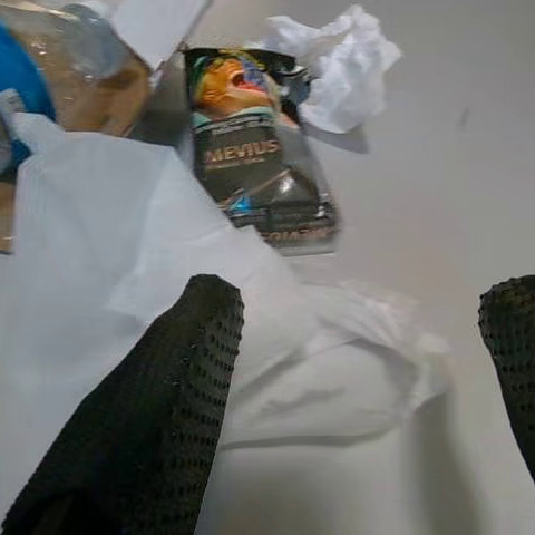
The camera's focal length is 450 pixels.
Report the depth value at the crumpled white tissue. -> 231 mm.
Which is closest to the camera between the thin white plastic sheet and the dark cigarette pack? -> The thin white plastic sheet.
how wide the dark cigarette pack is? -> 48 mm.
